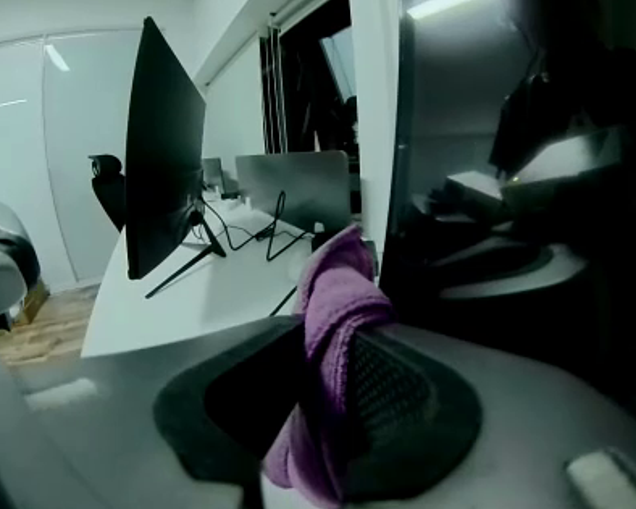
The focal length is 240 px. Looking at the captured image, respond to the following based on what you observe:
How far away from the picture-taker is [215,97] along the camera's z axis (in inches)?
70.54

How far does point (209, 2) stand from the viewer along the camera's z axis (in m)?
1.140

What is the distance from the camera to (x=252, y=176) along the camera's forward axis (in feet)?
3.308

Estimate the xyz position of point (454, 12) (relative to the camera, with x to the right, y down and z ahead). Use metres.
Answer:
(0.054, -0.089, 0.056)

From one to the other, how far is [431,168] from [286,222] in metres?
0.810

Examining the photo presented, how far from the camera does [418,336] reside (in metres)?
0.091

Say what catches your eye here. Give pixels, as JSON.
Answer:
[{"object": "monitor", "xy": [565, 136]}, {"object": "cloth", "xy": [331, 344]}]

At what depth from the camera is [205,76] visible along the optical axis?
1.717 metres

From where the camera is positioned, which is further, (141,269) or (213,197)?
(213,197)

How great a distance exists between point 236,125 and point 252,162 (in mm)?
893

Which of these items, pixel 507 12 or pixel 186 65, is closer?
pixel 507 12

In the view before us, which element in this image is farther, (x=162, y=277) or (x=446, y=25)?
(x=162, y=277)

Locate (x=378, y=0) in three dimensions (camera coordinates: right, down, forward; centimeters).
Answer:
(14.7, -57.8, 36.4)

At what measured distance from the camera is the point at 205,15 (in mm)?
1238

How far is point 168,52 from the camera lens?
280 millimetres

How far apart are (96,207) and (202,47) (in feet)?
5.710

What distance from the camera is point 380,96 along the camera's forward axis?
48.1cm

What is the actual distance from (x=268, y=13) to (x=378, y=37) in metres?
0.962
